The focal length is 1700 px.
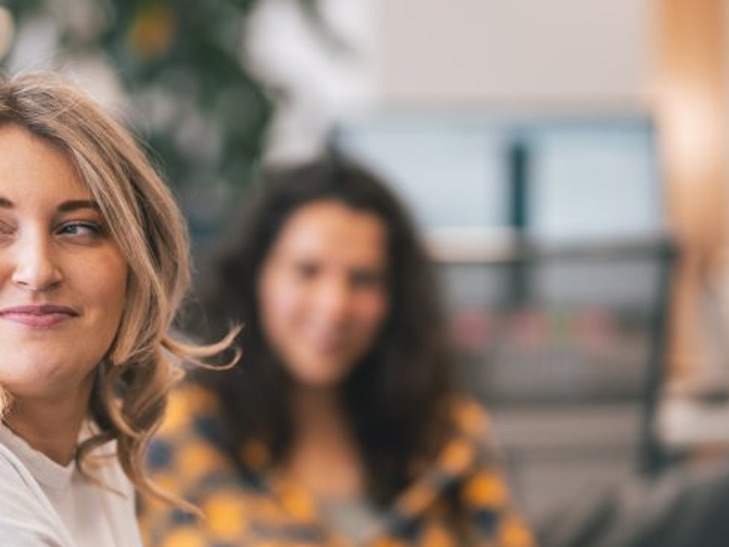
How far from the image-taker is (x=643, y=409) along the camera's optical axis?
289 centimetres

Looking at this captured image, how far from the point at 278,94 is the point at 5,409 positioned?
10.6ft

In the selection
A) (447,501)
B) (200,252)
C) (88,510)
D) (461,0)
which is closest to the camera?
(88,510)

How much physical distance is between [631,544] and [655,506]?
66 millimetres

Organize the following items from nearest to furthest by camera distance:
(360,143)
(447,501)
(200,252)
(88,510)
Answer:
(88,510) → (447,501) → (200,252) → (360,143)

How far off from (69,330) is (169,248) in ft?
0.27

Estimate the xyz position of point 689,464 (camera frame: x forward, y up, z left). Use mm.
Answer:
(4000, -444, -752)

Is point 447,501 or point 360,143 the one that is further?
point 360,143

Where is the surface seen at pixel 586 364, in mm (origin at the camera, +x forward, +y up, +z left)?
(2846, -151, -366)

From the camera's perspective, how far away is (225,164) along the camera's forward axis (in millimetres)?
4040

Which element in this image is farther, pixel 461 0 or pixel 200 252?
pixel 461 0

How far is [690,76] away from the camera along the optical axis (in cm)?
873

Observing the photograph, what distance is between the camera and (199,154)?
4.08 meters

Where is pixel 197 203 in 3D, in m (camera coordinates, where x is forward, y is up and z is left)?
(3.97, 0.16, 0.39)

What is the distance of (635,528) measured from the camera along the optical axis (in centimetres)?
226

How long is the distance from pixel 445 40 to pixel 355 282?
330 cm

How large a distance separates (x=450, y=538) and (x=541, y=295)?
782mm

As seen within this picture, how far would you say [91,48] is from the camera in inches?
158

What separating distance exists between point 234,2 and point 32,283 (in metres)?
3.21

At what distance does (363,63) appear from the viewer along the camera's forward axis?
530cm

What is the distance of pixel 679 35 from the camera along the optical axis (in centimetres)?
882

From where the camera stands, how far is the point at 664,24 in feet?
29.2
